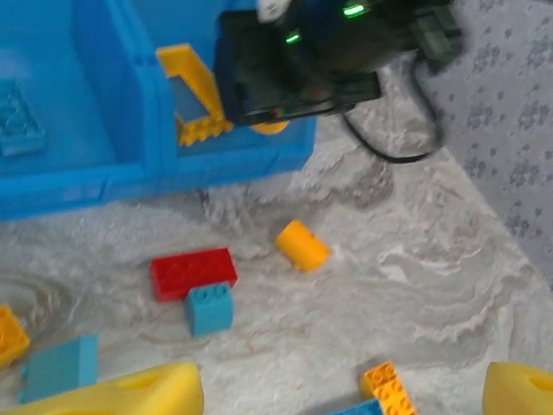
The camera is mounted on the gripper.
Input: If the orange block @ (x=0, y=339) stays put and the small teal block @ (x=208, y=304) is nudged so they separate, which way is the small teal block @ (x=208, y=304) nudged, left or right, as the camera sees it?
1) right
2) left
Output: 1
Input: Which would a vertical shutter slit moving right-to-left across the frame expose last, the red block @ (x=177, y=274) or the orange block @ (x=0, y=339)?
1) the orange block
2) the red block
Output: 1
Input: Without any mirroring error, which side of the gripper does the small teal block @ (x=208, y=304) show up on in the camera image, left or right?
1) right
2) left
Output: 2
